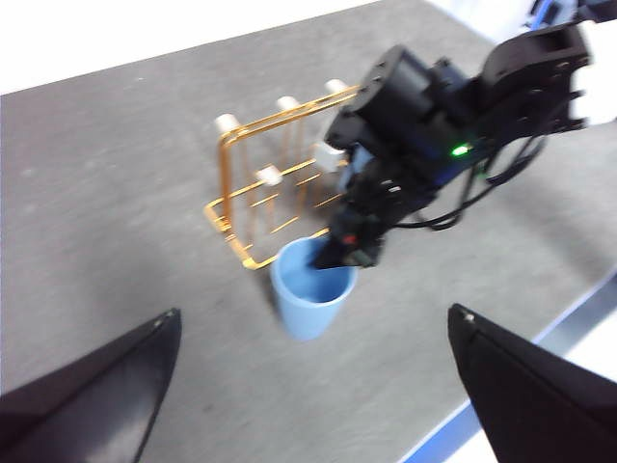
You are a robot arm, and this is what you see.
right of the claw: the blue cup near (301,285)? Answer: nope
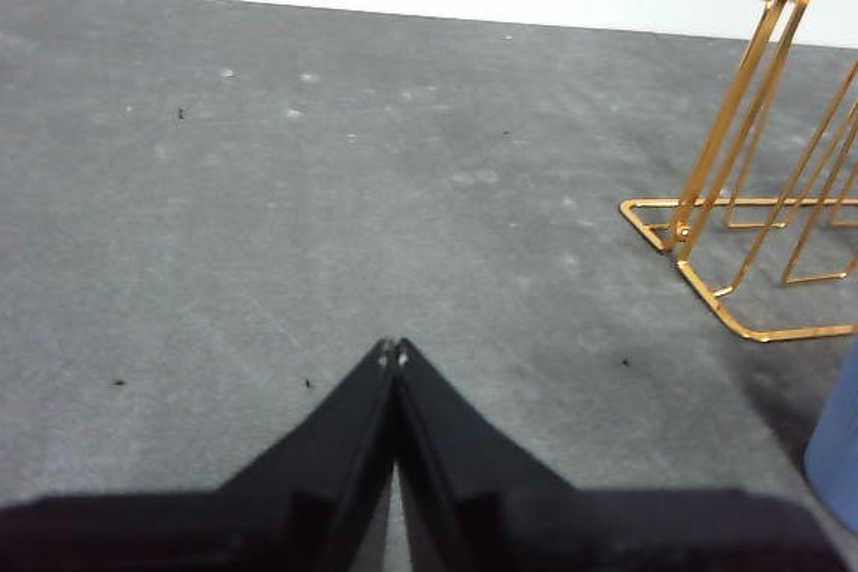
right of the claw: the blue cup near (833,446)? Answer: yep
